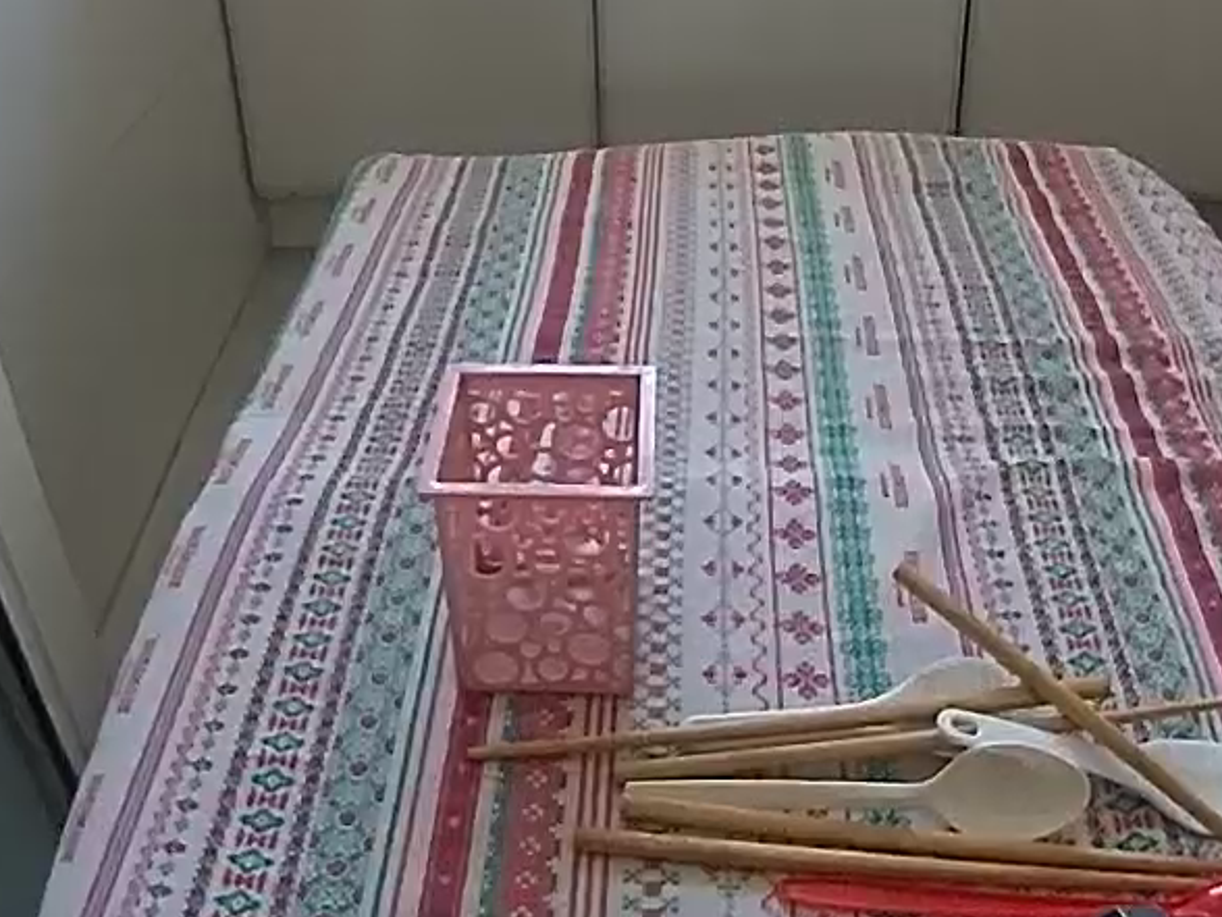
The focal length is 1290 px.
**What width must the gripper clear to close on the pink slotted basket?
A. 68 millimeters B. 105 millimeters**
A

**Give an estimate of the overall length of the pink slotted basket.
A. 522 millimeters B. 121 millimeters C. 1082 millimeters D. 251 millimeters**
B

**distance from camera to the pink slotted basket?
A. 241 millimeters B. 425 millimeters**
B

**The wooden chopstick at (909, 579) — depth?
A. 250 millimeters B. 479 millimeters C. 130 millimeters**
B

